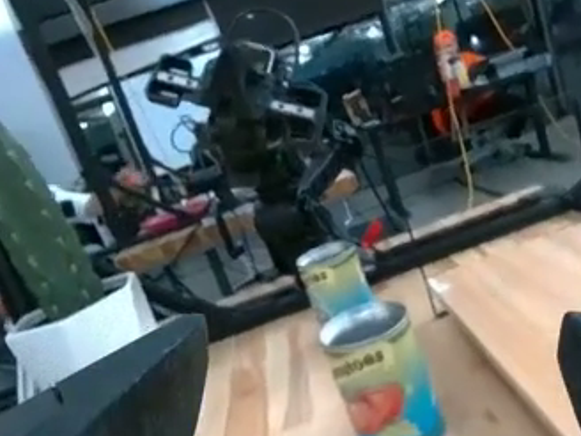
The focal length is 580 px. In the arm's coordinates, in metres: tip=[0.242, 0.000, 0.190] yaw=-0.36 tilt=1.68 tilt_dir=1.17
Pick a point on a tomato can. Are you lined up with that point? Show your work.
Tomato can: at (383, 381)
Spot straight below the gripper: below the image
Gap right in the image ≈ -0.027 m
Gap up in the image ≈ 0.244 m
Image right, in the arm's axes = (cos(yaw), sin(yaw)) = (cos(-0.36), sin(-0.36)) = (0.936, -0.352)
Image up, in the arm's axes = (-sin(yaw), cos(yaw)) = (0.352, 0.936)
Move = gap right × image right + gap up × image up = -0.027 × (0.936, -0.352) + 0.244 × (0.352, 0.936) = (0.061, 0.238) m
Goal = tip + move = (0.242, 0.000) + (0.061, 0.238) = (0.303, 0.238) m
Distance to move = √(0.061² + 0.238²) = 0.246 m
Lined up (within 0.02 m)? 0.246 ≥ 0.02, so no
